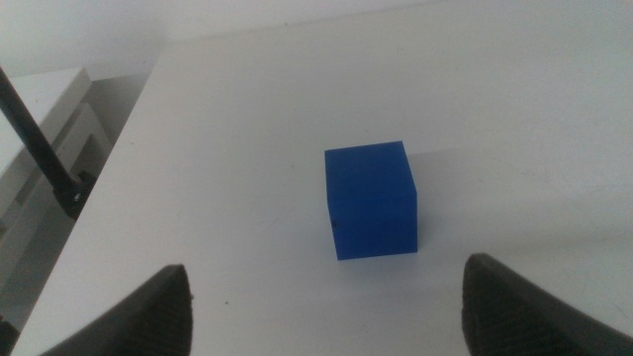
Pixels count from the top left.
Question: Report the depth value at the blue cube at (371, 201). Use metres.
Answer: 0.23

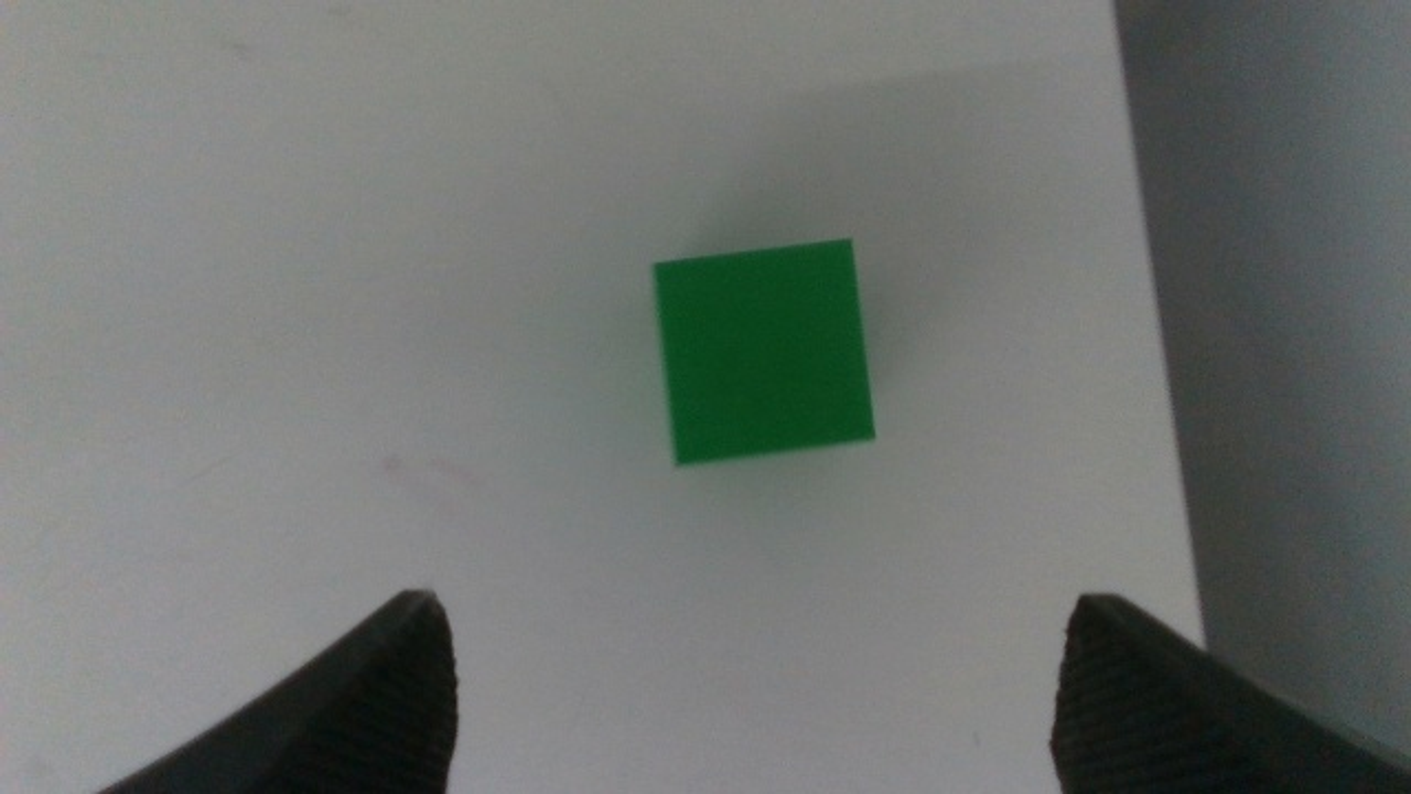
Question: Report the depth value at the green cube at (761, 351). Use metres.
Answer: 0.24

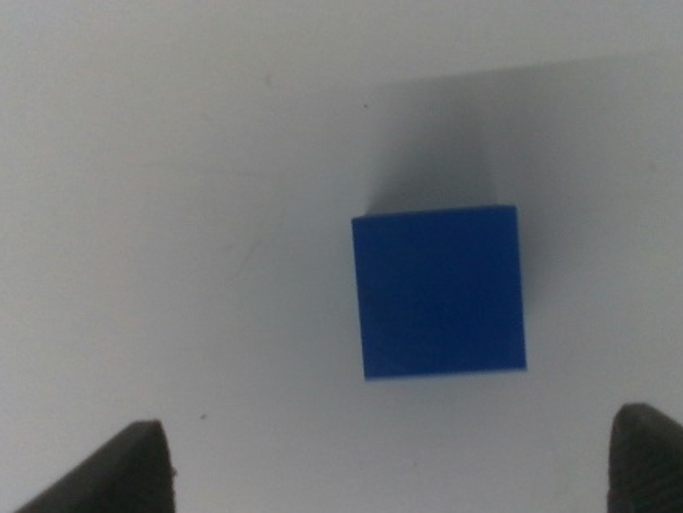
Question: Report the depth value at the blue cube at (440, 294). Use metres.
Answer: 0.20

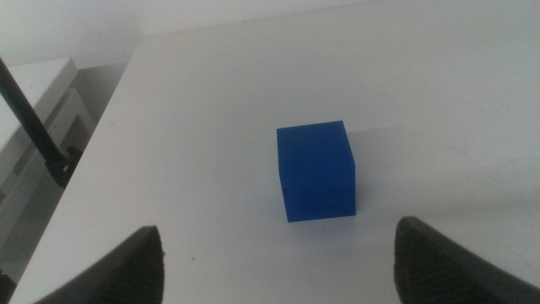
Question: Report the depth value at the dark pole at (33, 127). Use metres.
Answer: 0.42

